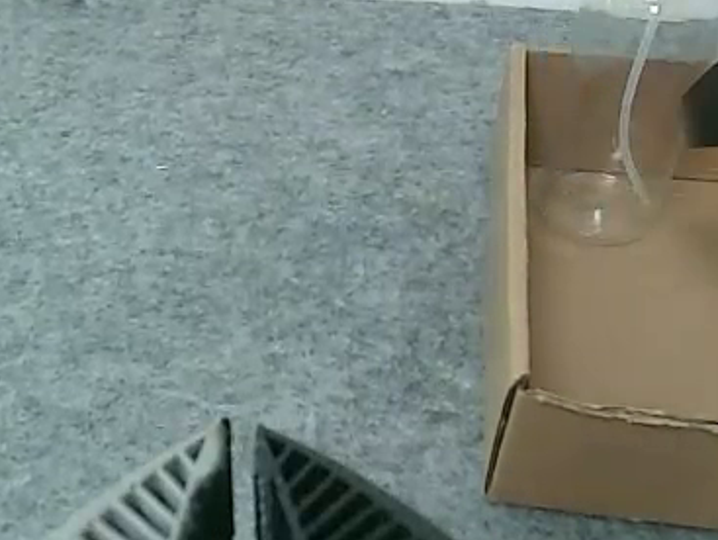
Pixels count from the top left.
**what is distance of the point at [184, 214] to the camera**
It's roughly 32.7 centimeters from the lens.

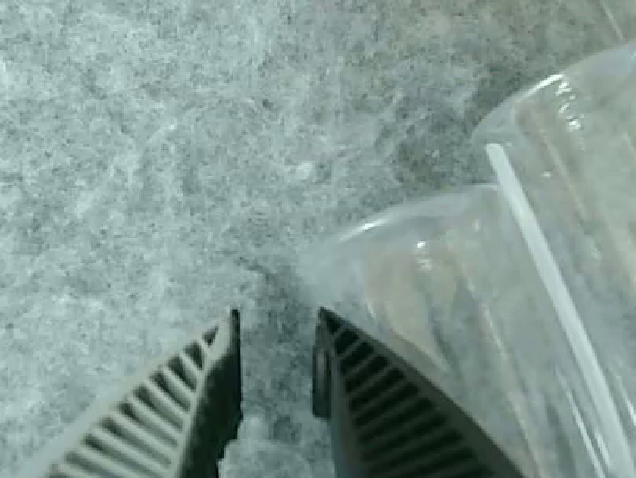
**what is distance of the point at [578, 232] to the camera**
It's roughly 16.2 centimeters from the lens.

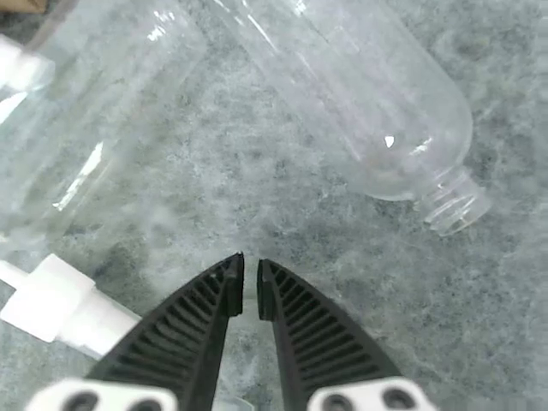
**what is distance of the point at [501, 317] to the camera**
It's roughly 13.4 centimeters from the lens.

